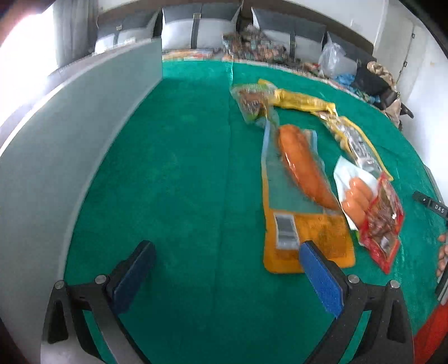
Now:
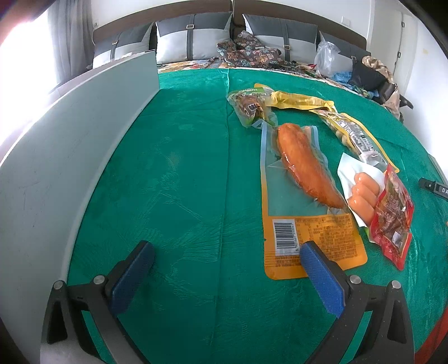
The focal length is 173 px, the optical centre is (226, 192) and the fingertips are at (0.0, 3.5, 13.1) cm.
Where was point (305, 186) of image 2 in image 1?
[304, 186]
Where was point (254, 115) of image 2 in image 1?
[257, 113]
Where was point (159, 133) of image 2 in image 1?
[161, 123]
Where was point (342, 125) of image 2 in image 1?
[342, 130]
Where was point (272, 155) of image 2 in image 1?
[273, 153]
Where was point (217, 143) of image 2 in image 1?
[218, 136]
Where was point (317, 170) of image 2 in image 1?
[314, 172]
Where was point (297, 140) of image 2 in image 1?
[298, 142]
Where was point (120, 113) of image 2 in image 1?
[122, 100]
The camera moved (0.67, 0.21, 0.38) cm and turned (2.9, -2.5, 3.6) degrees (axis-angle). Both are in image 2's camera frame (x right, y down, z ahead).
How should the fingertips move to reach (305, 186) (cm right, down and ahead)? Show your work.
In image 1: (304, 186)
Lens distortion: small
Without the rotation = (304, 186) rotated by (-2.9, 2.5, -3.6) degrees = (313, 189)
Parallax in x = 313 - 305 = 8 px, too small to triangulate
Estimated depth ≈ 13.9 cm
Right of the camera ≈ 6.9 cm
Down from the camera ≈ -0.5 cm
From the fingertips = (right, down, depth) - fingertips = (6.9, -0.5, 13.9) - (0.0, 3.5, 13.1) = (6.9, -4.0, 0.8) cm
Is that point where the fingertips would close? no
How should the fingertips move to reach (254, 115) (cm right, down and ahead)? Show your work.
In image 1: (257, 113)
Lens distortion: small
Without the rotation = (257, 113) rotated by (-2.9, 2.5, -3.6) degrees = (259, 121)
Parallax in y = 121 - 115 = 6 px, too small to triangulate
Estimated depth ≈ 19.6 cm
Right of the camera ≈ 3.4 cm
Down from the camera ≈ -9.4 cm
From the fingertips = (right, down, depth) - fingertips = (3.4, -9.4, 19.6) - (0.0, 3.5, 13.1) = (3.4, -12.9, 6.5) cm
Is that point where the fingertips would close? no
